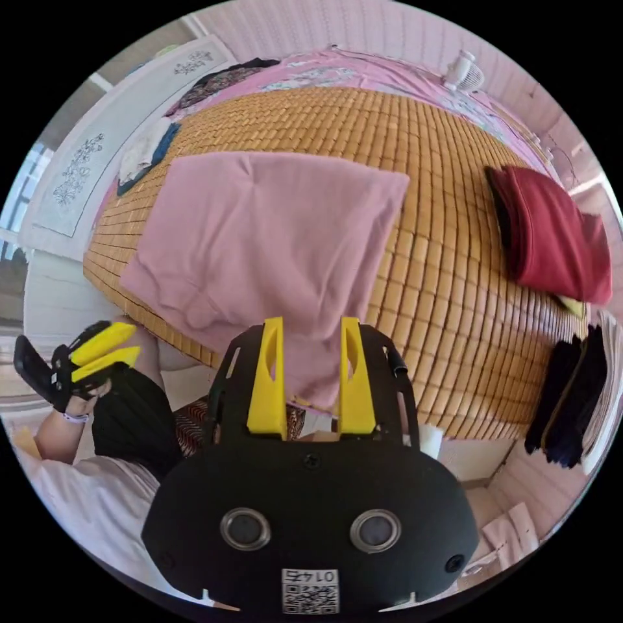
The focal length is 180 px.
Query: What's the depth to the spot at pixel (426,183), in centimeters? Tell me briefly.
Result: I'd say 20.0 centimetres.
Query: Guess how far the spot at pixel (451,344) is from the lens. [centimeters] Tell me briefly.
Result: That's 18.8 centimetres.
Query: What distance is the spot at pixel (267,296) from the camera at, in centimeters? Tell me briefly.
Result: The camera is 21.1 centimetres from the spot at pixel (267,296).
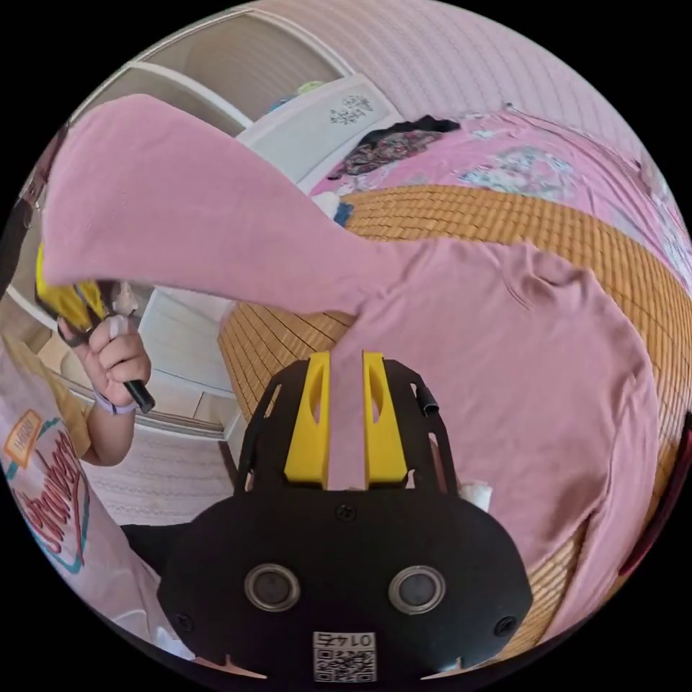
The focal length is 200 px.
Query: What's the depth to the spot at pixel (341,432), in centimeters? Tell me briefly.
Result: I'd say 30.1 centimetres.
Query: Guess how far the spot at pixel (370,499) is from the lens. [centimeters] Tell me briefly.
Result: That's 4.7 centimetres.
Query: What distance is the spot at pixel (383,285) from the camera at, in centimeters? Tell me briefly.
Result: The camera is 32.7 centimetres from the spot at pixel (383,285).
